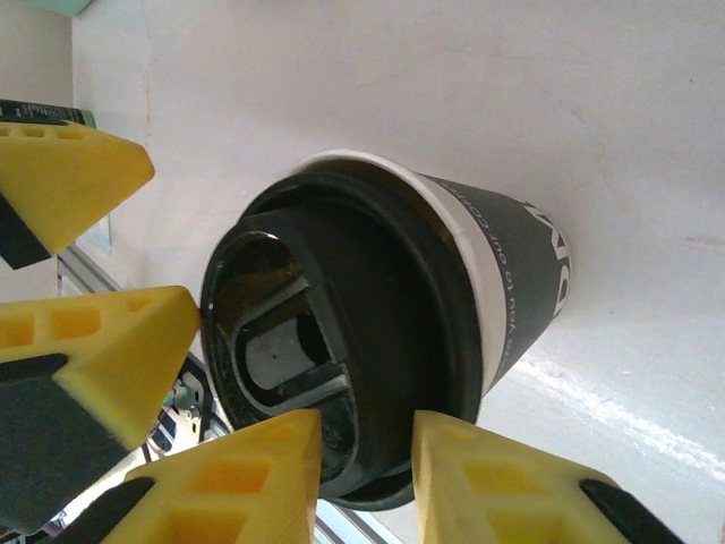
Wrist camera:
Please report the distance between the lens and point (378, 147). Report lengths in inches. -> Approx. 9.5 in
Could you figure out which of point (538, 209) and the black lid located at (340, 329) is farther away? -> Point (538, 209)
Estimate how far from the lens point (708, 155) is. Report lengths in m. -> Approx. 0.150 m
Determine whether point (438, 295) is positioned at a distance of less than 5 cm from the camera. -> No
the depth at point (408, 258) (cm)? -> Approx. 9.6 cm
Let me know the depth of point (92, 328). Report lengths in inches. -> Approx. 4.3 in
